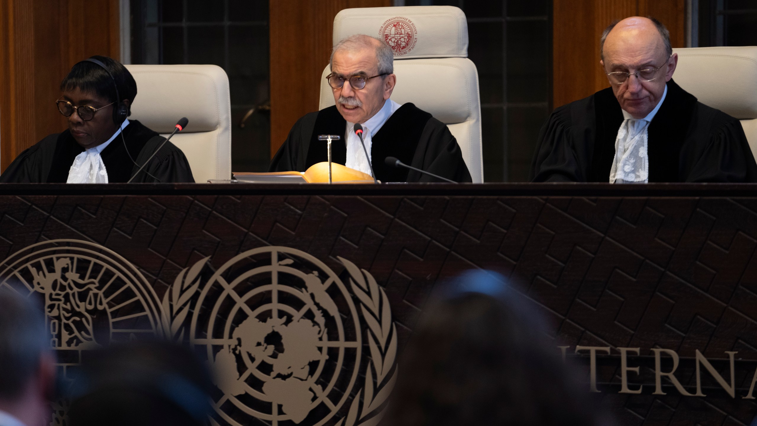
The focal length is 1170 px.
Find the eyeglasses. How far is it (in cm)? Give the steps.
Location: (638, 75)
Endpoints: (608, 78), (667, 64)
Apparent size = sqrt((667 - 608)**2 + (78 - 64)**2) = 61 px
True size ~ 15.0 cm
Distance from the camera = focal length * true size / apparent size = 1170 * 15.0 / 61 = 287.7 cm
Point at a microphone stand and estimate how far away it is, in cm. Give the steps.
Location: (173, 132)
Endpoints: (128, 182), (186, 119)
Apparent size = sqrt((186 - 128)**2 + (182 - 119)**2) = 86 px
True size ~ 20.0 cm
Distance from the camera = focal length * true size / apparent size = 1170 * 20.0 / 86 = 272.1 cm
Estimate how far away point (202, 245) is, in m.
2.160
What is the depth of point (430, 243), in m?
2.120
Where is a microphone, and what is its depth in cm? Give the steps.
Location: (401, 164)
Endpoints: (384, 159), (458, 182)
Apparent size = sqrt((458 - 384)**2 + (182 - 159)**2) = 77 px
True size ~ 15.7 cm
Distance from the camera = focal length * true size / apparent size = 1170 * 15.7 / 77 = 238.6 cm
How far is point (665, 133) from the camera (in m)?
2.965
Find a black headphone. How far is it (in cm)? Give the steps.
Location: (119, 107)
Endpoints: (96, 59), (124, 120)
Apparent size = sqrt((124 - 96)**2 + (120 - 59)**2) = 67 px
True size ~ 17.5 cm
Distance from the camera = focal length * true size / apparent size = 1170 * 17.5 / 67 = 305.6 cm
